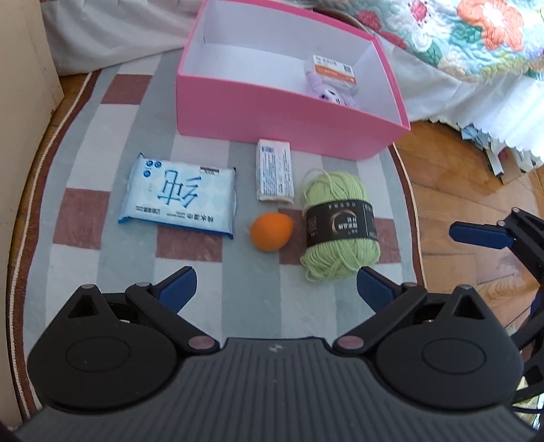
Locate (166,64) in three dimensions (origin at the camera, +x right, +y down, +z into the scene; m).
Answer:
(-0.174, -0.236, 0.339)

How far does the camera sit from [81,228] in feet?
0.719

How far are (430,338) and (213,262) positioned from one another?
0.758 ft

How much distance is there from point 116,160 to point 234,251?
181mm

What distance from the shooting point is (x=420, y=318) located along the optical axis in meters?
0.078

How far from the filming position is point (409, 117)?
462 millimetres

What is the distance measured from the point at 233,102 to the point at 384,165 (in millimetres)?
281

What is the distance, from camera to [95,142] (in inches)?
10.16

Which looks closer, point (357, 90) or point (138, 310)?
point (138, 310)

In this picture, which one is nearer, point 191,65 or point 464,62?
point 191,65

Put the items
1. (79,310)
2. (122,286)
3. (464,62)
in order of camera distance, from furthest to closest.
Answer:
(464,62) > (122,286) > (79,310)

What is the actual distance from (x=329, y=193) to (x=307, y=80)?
20.7 centimetres

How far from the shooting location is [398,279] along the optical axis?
323mm

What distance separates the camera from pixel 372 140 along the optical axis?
1.030 feet

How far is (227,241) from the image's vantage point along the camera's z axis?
269 millimetres

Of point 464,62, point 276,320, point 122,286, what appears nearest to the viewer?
point 122,286

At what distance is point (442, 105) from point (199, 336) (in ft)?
1.876

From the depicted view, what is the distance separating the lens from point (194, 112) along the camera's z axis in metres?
0.257

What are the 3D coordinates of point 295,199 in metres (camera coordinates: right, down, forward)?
(0.027, -0.012, 0.317)

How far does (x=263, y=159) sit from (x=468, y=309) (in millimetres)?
264

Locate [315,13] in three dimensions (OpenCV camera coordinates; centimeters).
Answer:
(6.5, -30.3, 30.3)

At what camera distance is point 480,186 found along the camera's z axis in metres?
0.538

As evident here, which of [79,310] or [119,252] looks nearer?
[79,310]
